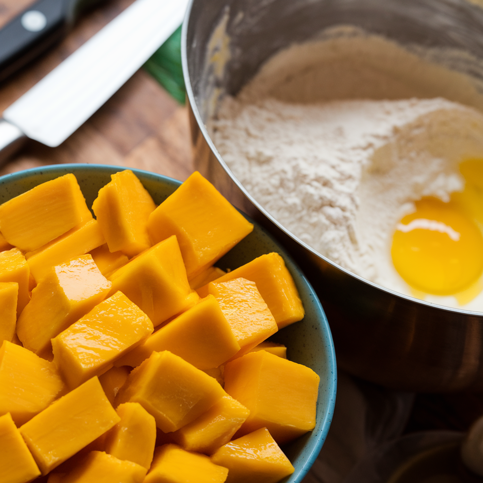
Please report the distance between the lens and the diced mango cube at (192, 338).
23.3 centimeters.

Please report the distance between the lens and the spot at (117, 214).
24.4 centimeters.

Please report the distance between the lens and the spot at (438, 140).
33.6 centimeters.

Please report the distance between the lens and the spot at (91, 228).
24.8 centimeters.

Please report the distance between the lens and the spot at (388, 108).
34.1 centimeters.

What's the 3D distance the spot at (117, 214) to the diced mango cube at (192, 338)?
4.7 centimeters.

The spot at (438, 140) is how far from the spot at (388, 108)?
2.7 centimeters.

